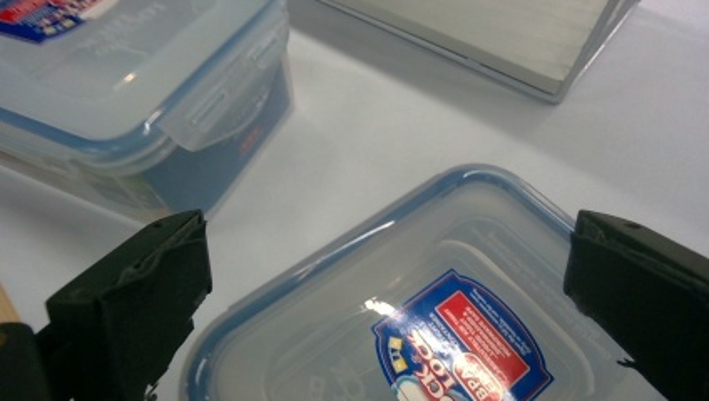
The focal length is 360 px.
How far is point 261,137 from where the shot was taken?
205 mm

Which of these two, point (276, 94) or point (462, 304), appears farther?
point (276, 94)

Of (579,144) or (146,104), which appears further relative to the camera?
(579,144)

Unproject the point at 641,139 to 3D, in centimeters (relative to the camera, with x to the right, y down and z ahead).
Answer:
(16.2, -3.5, 20.2)

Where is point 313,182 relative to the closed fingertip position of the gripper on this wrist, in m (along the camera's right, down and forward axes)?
(-0.030, -0.018, 0.078)

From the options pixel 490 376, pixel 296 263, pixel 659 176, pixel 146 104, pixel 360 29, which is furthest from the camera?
pixel 360 29

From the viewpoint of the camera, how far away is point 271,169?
19.6 cm

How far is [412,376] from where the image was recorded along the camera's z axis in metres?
0.089

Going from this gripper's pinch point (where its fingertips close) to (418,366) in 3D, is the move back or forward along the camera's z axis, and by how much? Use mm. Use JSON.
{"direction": "back", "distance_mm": 23}

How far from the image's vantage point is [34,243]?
0.175m

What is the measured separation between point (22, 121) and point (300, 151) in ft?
0.381

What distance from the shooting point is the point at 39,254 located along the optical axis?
172 mm

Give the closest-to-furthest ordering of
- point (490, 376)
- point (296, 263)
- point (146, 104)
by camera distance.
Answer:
point (490, 376), point (146, 104), point (296, 263)

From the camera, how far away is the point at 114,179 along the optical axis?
14.6 centimetres

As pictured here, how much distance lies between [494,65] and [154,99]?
0.193 meters

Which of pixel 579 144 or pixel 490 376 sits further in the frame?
pixel 579 144

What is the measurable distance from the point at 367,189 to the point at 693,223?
15.6cm

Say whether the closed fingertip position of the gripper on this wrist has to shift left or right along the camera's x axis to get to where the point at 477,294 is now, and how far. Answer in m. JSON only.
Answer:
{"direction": "right", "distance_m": 0.025}

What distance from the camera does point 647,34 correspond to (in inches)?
10.07

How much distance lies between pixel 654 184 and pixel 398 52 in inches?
6.69

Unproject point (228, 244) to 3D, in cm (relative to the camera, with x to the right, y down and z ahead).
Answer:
(-5.9, 2.0, 17.1)

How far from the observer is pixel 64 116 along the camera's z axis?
13.5 centimetres

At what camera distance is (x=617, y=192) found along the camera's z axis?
0.597ft

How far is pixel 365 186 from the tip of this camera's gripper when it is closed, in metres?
0.077

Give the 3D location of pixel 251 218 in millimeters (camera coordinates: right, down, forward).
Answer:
(-50, 8, 179)

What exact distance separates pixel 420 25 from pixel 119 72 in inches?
7.29
